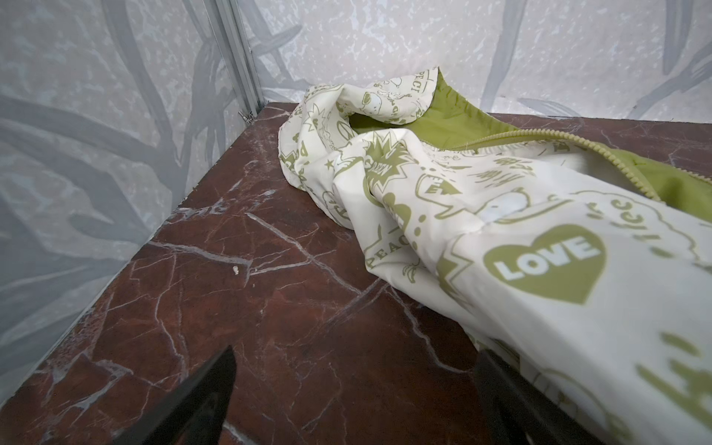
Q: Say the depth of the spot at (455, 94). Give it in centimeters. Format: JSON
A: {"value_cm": 36.0}
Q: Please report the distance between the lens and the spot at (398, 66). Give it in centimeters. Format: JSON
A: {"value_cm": 38.1}
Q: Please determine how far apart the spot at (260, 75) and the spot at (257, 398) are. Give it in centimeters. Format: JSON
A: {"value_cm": 44.4}
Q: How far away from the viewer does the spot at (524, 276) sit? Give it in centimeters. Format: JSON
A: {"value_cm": 7.3}
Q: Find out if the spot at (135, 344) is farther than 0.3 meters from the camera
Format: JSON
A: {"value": false}
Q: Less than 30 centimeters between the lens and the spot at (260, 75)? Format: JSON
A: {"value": false}
